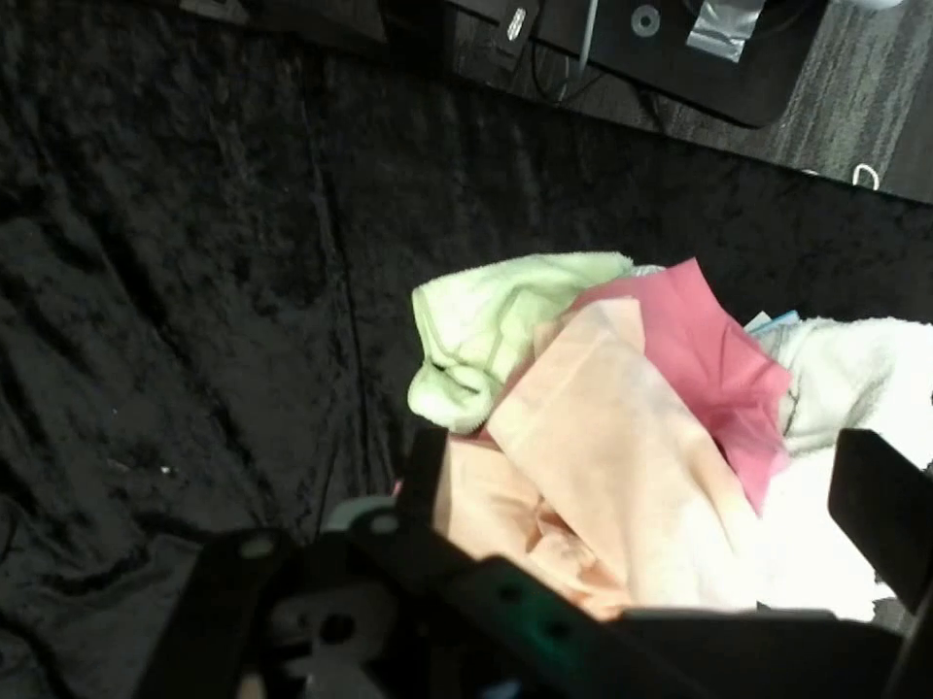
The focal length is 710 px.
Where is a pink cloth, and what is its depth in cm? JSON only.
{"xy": [728, 382], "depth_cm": 42.0}
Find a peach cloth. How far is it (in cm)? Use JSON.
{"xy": [599, 491], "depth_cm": 37.7}
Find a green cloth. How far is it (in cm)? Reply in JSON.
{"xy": [482, 307], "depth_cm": 43.2}
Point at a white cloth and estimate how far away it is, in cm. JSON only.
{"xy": [862, 365], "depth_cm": 43.1}
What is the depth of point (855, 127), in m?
1.405
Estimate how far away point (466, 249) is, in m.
0.470
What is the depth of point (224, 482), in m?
0.482
